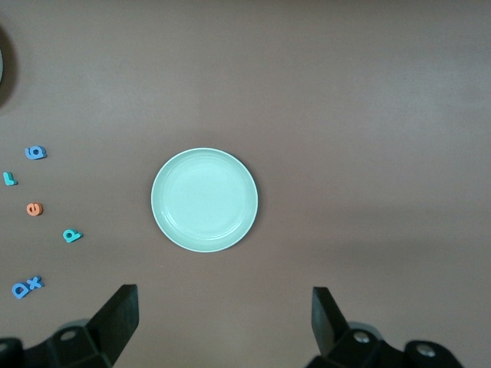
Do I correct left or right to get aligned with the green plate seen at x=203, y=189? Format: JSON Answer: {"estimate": "left"}
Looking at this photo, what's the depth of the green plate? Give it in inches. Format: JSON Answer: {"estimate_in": 22.4}
